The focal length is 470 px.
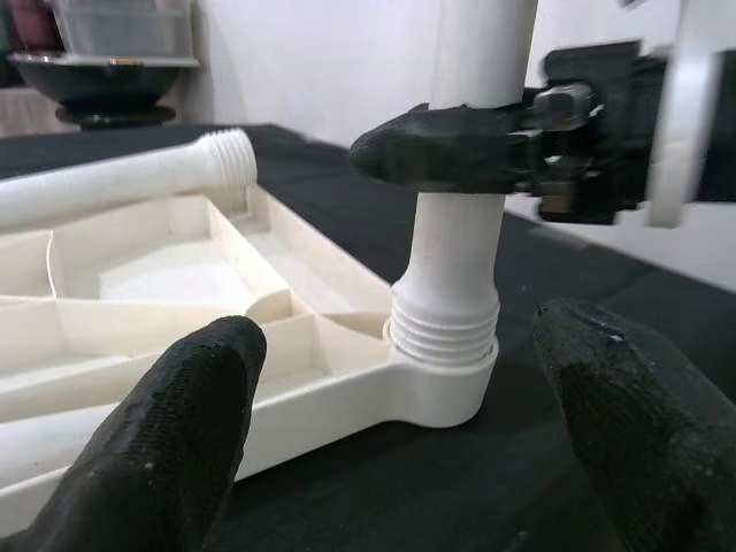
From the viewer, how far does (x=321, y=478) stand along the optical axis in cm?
20.1

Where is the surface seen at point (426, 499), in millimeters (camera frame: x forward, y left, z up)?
(196, -22, -95)

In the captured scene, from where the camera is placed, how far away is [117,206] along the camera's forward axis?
1.192ft

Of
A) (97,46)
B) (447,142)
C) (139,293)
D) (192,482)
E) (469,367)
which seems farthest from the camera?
(97,46)

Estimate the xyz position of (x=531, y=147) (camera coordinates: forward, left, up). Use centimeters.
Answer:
(16.0, -5.4, 4.4)

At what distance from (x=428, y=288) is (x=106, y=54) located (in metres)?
1.066

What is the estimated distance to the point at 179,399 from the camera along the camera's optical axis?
6.9 cm

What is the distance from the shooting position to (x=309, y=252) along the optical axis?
37.4 cm

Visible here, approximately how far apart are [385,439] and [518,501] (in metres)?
0.063

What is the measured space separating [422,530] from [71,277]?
0.977 ft

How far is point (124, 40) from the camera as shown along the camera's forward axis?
0.973 metres

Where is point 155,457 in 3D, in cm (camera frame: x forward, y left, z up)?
(6.1, 2.8, -2.4)

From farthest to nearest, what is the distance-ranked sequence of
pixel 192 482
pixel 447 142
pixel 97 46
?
1. pixel 97 46
2. pixel 447 142
3. pixel 192 482

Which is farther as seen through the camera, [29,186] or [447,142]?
[29,186]

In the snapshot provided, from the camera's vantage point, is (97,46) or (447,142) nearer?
(447,142)

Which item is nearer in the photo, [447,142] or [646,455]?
[646,455]

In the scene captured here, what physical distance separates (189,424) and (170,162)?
0.360 meters

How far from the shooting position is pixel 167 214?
1.250 ft

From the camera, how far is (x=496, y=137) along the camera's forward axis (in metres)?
0.161

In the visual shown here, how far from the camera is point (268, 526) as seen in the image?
180 mm

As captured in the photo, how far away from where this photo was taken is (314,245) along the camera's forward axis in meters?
0.367

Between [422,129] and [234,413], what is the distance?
0.122 meters

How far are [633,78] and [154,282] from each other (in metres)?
0.315
